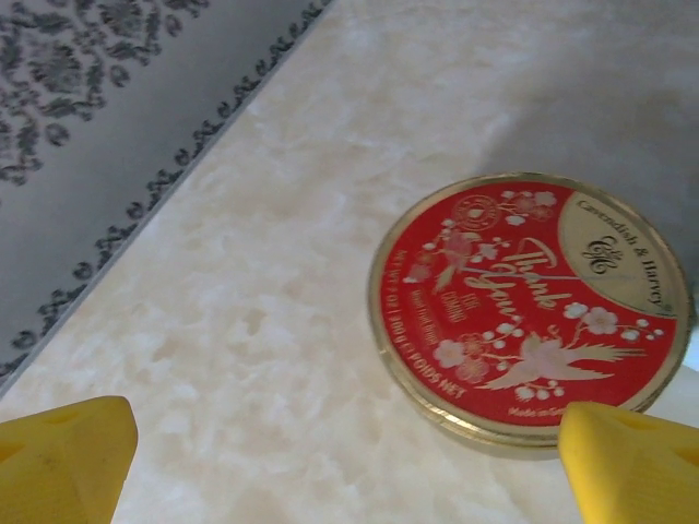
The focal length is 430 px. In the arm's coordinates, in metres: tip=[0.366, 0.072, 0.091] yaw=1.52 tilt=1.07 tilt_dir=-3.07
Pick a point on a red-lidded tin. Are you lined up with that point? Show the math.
Red-lidded tin: pixel (528, 297)
Where the gripper would land if it went straight down: (390, 475)
Error right in the picture ≈ 0.052 m
Error up in the picture ≈ 0.046 m
Picture right, in the arm's axes = (cos(yaw), sin(yaw)) = (cos(1.52), sin(1.52)) = (0.051, 0.999)
Picture up, in the arm's axes = (-sin(yaw), cos(yaw)) = (-0.999, 0.051)
Move = error right × picture right + error up × picture up = 0.052 × (0.051, 0.999) + 0.046 × (-0.999, 0.051) = (-0.043, 0.054) m
Goal = tip + move = (0.366, 0.072) + (-0.043, 0.054) = (0.323, 0.126) m
Length of the move = √((-0.043)² + 0.054²) = 0.069 m
Lined up (within 0.02 m)? 0.069 ≥ 0.02, so no
